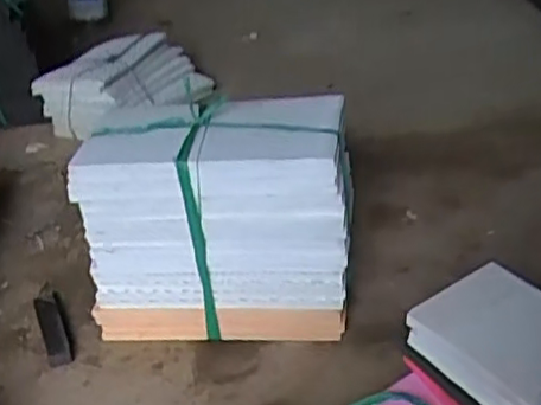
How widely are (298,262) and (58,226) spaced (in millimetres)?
449

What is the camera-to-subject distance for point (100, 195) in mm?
834

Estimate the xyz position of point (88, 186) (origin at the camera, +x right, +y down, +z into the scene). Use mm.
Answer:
(-194, -17, 820)

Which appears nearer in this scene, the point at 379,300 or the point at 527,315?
the point at 527,315

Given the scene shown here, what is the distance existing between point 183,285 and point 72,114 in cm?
63.2

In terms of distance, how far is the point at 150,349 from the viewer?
0.89 m

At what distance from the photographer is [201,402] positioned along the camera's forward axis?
805mm

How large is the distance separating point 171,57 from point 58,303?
636mm

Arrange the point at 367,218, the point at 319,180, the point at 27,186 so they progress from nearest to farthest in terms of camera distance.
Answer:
the point at 319,180, the point at 367,218, the point at 27,186

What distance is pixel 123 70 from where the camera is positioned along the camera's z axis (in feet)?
4.56

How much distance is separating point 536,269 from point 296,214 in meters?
0.38

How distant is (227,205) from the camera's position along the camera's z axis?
0.82m

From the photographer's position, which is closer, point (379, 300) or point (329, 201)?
point (329, 201)

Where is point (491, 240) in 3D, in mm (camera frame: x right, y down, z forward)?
(313, 55, 1097)

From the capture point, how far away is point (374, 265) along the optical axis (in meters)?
1.00

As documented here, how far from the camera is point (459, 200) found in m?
1.15

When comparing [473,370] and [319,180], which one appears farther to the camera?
[319,180]

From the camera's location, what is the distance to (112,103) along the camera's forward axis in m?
1.37

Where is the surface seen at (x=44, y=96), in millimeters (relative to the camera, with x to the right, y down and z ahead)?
(-414, -195, 1409)

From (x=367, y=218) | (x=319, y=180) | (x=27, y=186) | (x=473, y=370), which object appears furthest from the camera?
(x=27, y=186)

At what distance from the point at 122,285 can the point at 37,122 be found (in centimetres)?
65.1

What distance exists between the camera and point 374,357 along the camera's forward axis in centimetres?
84.4

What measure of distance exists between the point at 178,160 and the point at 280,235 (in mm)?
137
